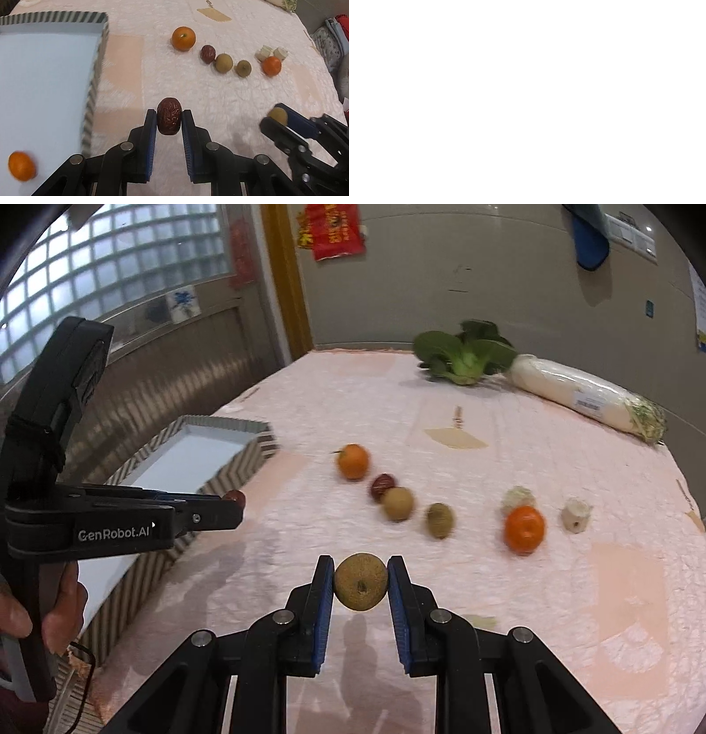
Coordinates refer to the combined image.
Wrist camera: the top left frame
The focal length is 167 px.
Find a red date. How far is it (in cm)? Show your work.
Position in the image: (169, 120)
Edge pixels: (169, 97), (169, 135)
Size in pixels = 135 - 97 = 38 px
True size ≈ 2.9 cm
Distance from the camera = focal length · true size / size in pixels = 167 · 2.9 / 38 = 12.7 cm
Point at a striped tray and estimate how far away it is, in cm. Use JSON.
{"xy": [99, 50], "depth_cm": 17.0}
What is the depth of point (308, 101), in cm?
24.9
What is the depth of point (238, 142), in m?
0.182
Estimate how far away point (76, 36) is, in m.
0.207
